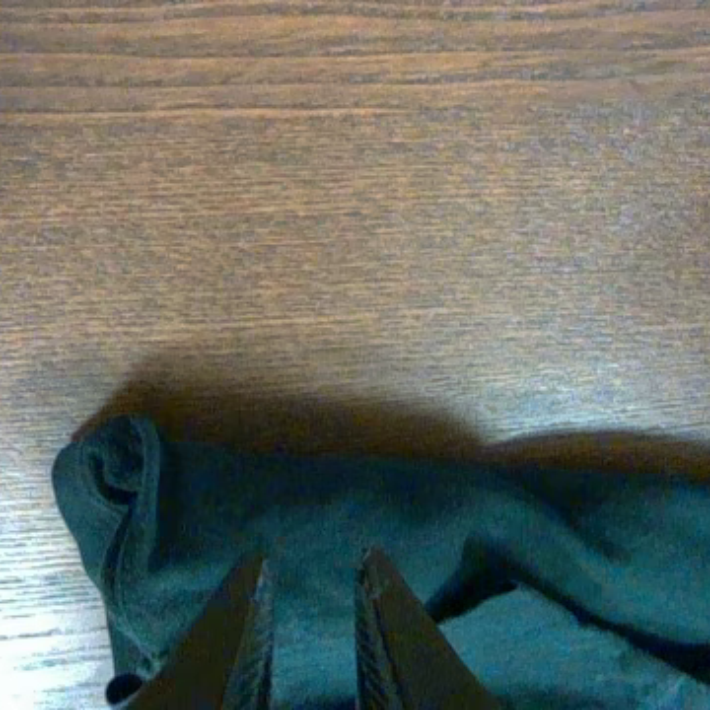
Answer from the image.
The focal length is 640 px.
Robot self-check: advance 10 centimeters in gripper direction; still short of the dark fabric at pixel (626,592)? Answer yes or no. no
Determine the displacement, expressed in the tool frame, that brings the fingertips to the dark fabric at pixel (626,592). Shift 90 millimeters to the right, 71 millimeters down and 65 millimeters forward.
